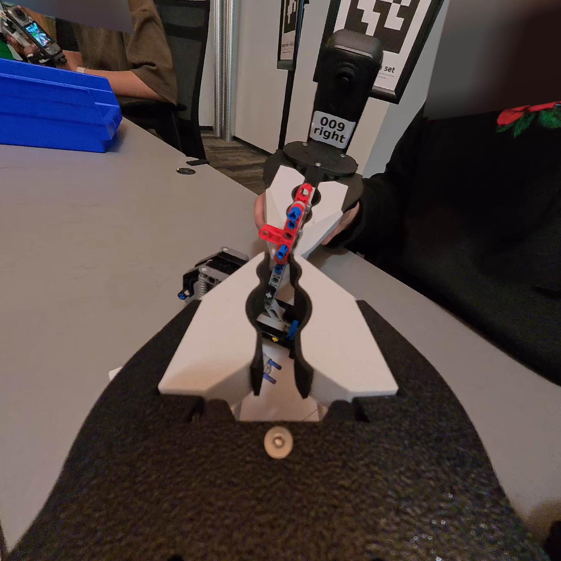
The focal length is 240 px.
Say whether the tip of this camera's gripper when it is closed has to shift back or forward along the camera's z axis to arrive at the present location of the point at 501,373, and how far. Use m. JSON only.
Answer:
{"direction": "forward", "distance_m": 0.075}

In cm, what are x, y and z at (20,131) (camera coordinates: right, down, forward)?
(-44.6, -25.6, 40.3)

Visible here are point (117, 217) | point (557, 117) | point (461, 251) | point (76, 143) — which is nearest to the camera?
point (557, 117)

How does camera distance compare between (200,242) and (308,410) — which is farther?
(200,242)

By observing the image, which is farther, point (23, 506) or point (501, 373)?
point (501, 373)

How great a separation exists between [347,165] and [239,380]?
8.84 inches

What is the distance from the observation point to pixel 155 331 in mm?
195

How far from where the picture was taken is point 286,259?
13.5 centimetres

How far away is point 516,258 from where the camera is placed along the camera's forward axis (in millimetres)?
232

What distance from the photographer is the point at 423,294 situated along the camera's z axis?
30.9 centimetres

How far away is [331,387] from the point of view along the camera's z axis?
0.216 feet

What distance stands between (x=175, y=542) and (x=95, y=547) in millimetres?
12

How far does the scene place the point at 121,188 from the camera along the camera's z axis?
36.5 centimetres

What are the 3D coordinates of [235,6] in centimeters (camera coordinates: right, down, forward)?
(-51.5, -314.9, 270.3)

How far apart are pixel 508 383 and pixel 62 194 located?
56.3cm

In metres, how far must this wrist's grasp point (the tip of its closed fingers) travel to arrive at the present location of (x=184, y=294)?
0.082

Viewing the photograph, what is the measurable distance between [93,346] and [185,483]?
0.592ft

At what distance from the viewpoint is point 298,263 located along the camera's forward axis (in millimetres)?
121

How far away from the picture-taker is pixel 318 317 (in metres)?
0.088

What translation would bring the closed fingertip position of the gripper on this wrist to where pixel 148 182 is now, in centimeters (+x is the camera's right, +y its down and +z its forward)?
(-22.2, -15.0, 24.3)

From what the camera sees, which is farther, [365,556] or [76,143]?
[76,143]

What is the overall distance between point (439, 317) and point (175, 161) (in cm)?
54.9

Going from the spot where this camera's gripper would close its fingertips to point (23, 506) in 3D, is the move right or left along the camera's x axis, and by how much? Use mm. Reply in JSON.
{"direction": "left", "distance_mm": 124}

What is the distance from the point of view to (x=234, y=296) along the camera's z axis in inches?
3.85

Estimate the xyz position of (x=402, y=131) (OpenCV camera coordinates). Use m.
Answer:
(1.168, -1.431, 2.258)

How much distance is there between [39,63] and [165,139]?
0.366 m

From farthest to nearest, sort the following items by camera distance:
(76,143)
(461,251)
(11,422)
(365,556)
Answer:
(76,143)
(461,251)
(11,422)
(365,556)
